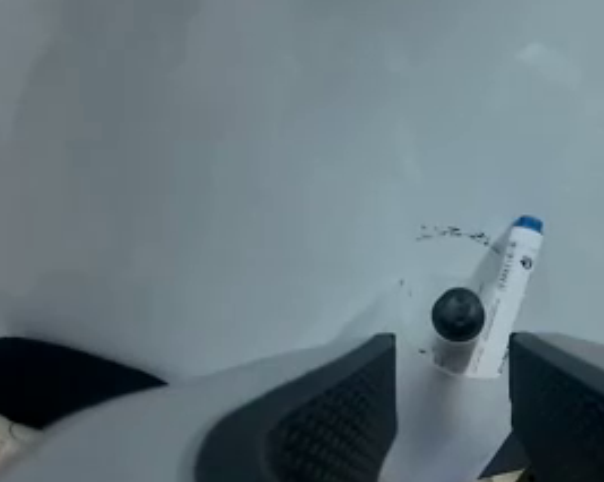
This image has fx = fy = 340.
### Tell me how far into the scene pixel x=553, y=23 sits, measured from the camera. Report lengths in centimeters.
Depth: 10.9 cm.

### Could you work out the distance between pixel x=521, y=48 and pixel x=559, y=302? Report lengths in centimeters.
Estimated: 16.3 cm.

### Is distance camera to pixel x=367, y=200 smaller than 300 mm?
yep

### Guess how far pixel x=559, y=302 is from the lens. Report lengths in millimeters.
179 mm, roughly.

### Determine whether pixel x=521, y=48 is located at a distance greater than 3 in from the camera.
yep

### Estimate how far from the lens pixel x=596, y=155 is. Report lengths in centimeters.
It's 13.5 cm away.

